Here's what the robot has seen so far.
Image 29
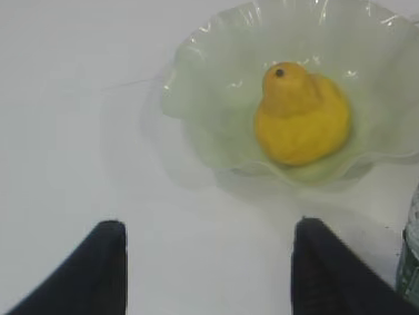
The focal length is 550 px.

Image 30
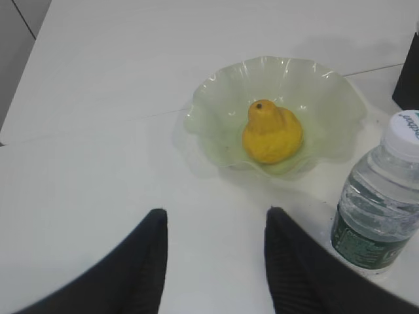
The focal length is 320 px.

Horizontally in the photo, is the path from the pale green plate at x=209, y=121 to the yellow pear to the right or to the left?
Right.
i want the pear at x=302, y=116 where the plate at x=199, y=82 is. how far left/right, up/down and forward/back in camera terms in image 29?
Left 2.9 inches / up 1.1 inches / forward 3.2 inches.
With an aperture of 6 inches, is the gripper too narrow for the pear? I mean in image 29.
No.
